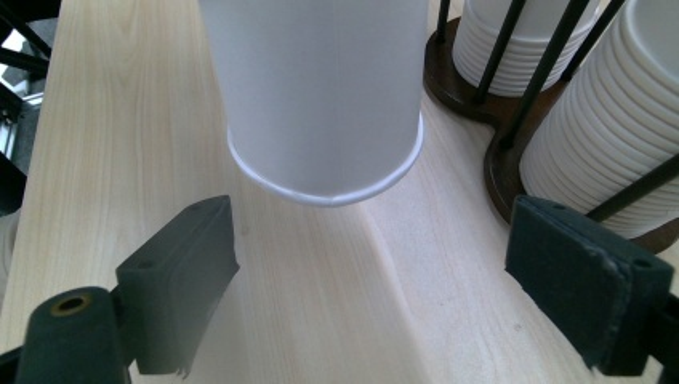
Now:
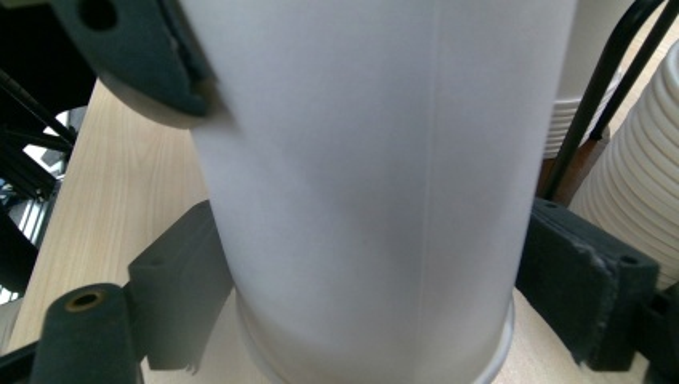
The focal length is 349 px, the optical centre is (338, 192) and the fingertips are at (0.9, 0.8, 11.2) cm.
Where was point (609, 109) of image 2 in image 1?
[581, 51]
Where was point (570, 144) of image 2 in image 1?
[535, 86]
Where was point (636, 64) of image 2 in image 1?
[612, 7]
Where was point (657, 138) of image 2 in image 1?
[613, 87]
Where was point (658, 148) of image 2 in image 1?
[614, 97]
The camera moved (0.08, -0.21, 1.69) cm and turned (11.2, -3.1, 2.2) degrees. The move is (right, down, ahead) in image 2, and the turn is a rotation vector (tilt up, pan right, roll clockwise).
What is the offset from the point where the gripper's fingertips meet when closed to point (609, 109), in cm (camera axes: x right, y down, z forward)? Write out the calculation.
Same point in image 1: (581, 51)
Lens distortion: small
Without the rotation = (581, 51) rotated by (-11.2, 3.1, -2.2) degrees = (590, 112)
Parallax in x = 590 - 609 = -19 px
Pixels from centre = 590 - 338 = 252 px
Depth = (focal length · move right - pixels from centre · move ahead) / parallax = (349 · 0.08 - 252 · 1.69) / (-19) = (27.92 - 425.88) / (-19) = -397.96 / (-19) = 20.9 cm
Right of the camera ≈ 16.4 cm
Down from the camera ≈ -5.0 cm
From the fingertips = (right, down, depth) - fingertips = (16.4, -5.0, 20.9) - (0.9, 0.8, 11.2) = (15.5, -5.8, 9.7) cm
Between the fingers? no
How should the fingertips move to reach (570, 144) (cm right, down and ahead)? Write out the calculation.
Same point in image 1: (535, 86)
Lens distortion: small
Without the rotation = (535, 86) rotated by (-11.2, 3.1, -2.2) degrees = (549, 147)
Parallax in x = 549 - 570 = -21 px
Pixels from centre = 549 - 338 = 211 px
Depth = (focal length · move right - pixels from centre · move ahead) / parallax = (349 · 0.08 - 211 · 1.69) / (-21) = (27.92 - 356.59) / (-21) = -328.67 / (-21) = 15.7 cm
Right of the camera ≈ 10.6 cm
Down from the camera ≈ -2.2 cm
From the fingertips = (right, down, depth) - fingertips = (10.6, -2.2, 15.7) - (0.9, 0.8, 11.2) = (9.7, -3.0, 4.5) cm
Between the fingers? no
